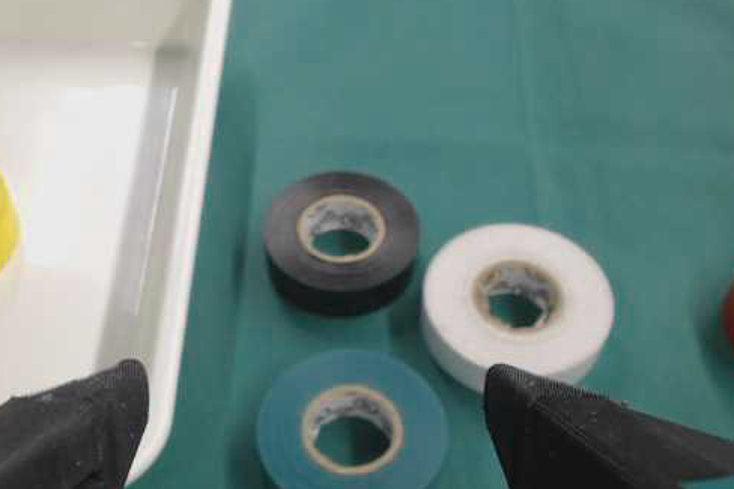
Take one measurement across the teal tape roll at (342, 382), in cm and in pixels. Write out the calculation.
Actual size ≈ 6.9 cm
Edge pixels: (257, 437), (447, 437)
Size in the image = 447 - 257 = 190 px
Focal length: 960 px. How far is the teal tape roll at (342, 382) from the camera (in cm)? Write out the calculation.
Distance = focal length * actual size / size in the image = 960 * 6.9 / 190 = 34.9 cm
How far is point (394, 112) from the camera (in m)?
0.47
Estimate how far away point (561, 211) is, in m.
0.44
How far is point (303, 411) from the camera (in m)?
0.36
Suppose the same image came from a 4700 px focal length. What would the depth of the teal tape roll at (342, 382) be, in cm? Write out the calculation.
Distance = focal length * actual size / size in the image = 4700 * 6.9 / 190 = 170.7 cm
